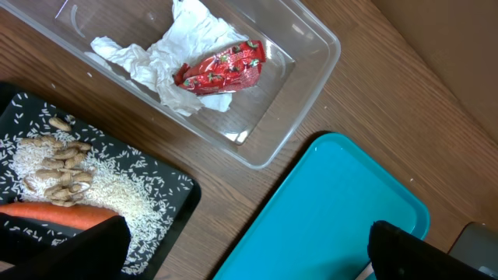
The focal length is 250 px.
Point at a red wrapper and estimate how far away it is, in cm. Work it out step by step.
Pixel: (227, 73)
Endpoints: (183, 87), (265, 57)
Span in the image = √((265 - 183)² + (87 - 57)²) = 87 px
Real span ≈ 11.1 cm
Distance from the camera = focal length × real span / span in the image = 250 × 11.1 / 87 = 31.9 cm
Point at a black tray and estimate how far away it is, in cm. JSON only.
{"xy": [184, 199], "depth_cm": 36.9}
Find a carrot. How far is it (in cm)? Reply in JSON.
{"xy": [80, 217], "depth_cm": 32.0}
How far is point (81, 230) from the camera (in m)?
0.34
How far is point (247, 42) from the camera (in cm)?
32.0
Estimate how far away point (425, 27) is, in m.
0.39
